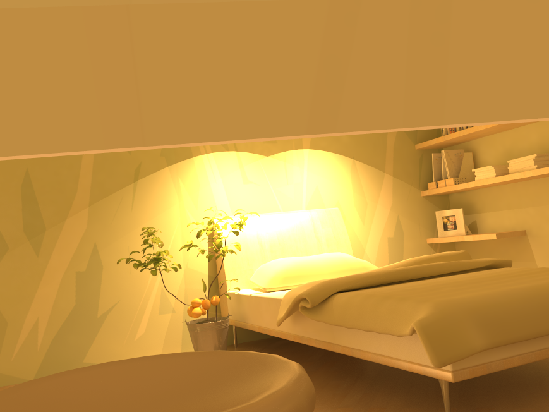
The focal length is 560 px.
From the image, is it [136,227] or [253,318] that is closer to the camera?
[253,318]

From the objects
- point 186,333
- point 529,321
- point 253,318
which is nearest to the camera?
point 529,321

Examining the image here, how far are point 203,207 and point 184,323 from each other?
31.7 inches

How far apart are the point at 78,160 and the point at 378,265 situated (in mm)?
2403

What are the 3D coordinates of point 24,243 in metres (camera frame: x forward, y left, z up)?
(3.43, 1.53, -0.23)

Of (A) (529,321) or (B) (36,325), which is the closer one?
(A) (529,321)

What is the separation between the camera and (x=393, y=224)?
181 inches

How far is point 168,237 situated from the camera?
3.80m

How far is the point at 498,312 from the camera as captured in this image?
1853 mm

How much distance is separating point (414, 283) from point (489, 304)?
71cm

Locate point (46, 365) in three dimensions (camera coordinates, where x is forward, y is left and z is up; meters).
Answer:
(3.41, 1.39, -0.97)

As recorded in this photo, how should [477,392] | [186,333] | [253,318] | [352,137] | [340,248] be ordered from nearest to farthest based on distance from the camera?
1. [477,392]
2. [253,318]
3. [186,333]
4. [340,248]
5. [352,137]

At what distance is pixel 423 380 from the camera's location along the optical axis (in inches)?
98.6

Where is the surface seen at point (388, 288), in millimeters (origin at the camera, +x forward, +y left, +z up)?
(2467, -500, -362)

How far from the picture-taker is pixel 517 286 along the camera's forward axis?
2.04 meters

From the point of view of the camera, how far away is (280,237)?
3994 mm

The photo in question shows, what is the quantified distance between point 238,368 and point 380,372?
2.26 meters

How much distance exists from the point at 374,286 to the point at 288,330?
0.52 metres

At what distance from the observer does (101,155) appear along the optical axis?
367 centimetres

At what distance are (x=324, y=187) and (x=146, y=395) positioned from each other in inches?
150

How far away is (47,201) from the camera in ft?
11.5

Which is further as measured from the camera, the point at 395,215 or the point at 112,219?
the point at 395,215

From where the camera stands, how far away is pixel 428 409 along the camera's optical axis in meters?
2.09
